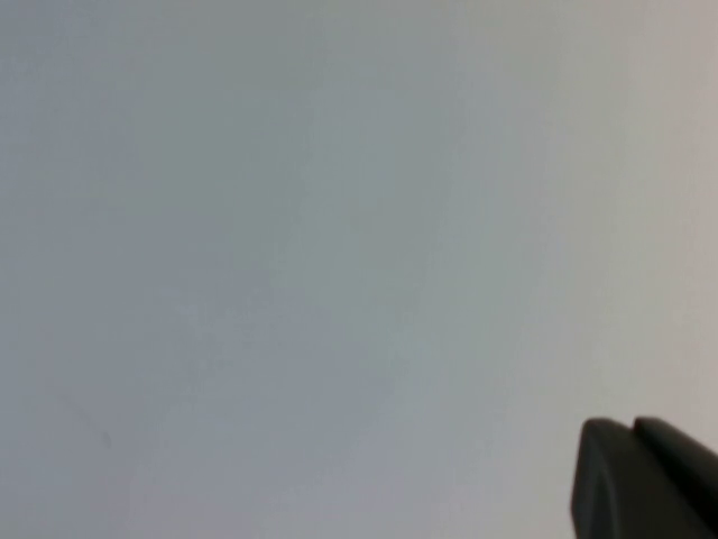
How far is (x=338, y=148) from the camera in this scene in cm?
54.7

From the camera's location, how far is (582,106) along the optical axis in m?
0.55

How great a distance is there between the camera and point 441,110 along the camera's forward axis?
0.54 m

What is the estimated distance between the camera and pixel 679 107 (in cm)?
55.2

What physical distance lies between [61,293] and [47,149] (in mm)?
117

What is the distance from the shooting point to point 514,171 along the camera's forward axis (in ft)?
1.84

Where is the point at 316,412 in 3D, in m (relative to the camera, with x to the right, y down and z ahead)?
(-0.036, 0.114, 0.601)

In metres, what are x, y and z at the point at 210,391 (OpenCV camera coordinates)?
(-0.128, 0.093, 0.594)

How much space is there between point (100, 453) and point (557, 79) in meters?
0.50

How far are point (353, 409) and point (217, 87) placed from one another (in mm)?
293

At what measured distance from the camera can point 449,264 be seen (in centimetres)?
57.4

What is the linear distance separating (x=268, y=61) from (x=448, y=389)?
31.3 centimetres

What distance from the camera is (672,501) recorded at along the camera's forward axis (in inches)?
3.44

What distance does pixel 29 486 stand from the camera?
0.61 meters

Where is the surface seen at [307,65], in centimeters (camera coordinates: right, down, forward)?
(-3.8, -17.0, 53.2)

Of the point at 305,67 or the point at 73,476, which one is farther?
the point at 73,476

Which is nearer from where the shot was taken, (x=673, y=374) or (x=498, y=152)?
(x=498, y=152)

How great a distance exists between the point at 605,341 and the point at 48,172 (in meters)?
0.48

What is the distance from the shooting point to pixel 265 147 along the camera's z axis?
1.786ft

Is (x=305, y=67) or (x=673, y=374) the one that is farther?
(x=673, y=374)

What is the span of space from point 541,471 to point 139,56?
0.49 m
